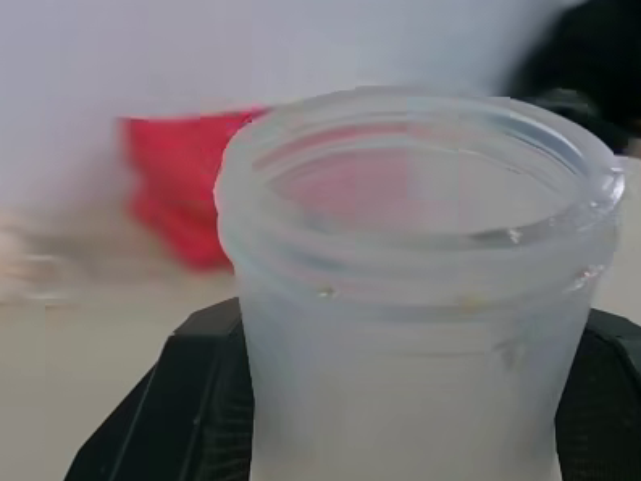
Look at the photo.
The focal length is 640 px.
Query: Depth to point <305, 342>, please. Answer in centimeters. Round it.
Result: Maybe 7 cm.
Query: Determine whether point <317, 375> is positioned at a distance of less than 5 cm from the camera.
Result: No.
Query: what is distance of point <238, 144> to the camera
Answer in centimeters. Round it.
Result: Its depth is about 8 cm.
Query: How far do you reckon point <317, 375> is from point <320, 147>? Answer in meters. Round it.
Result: About 0.03 m, straight-line.
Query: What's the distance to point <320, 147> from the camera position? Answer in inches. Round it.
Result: I'd say 3 in.
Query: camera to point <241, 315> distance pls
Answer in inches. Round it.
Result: It's roughly 3 in from the lens.
